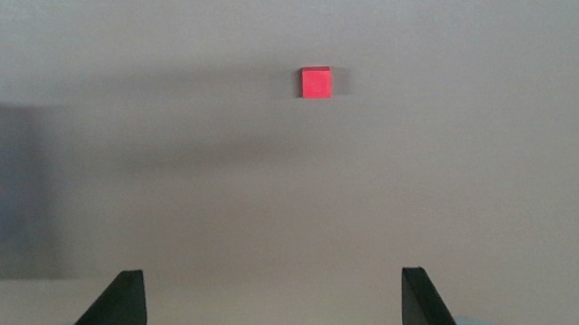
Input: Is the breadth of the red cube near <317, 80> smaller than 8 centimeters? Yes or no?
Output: Yes
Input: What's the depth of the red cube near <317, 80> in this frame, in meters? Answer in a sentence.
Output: The camera is separated from the red cube near <317, 80> by 0.540 meters.
